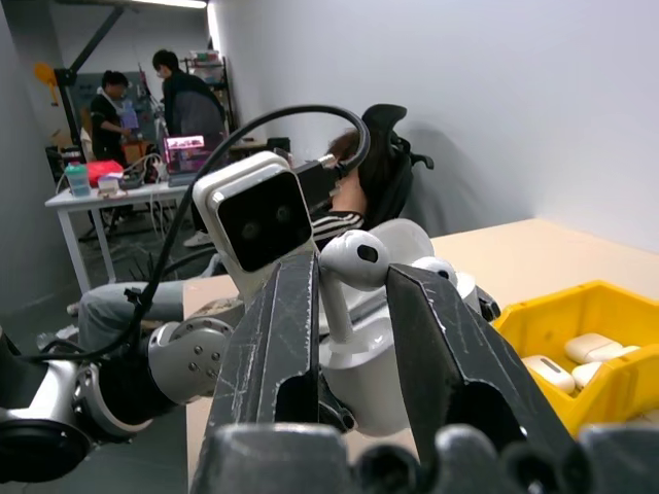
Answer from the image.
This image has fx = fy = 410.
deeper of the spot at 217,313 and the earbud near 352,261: the spot at 217,313
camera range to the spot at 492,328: 0.070 metres
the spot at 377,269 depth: 0.103 metres
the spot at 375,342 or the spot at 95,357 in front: the spot at 375,342
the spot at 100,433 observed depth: 0.275 metres
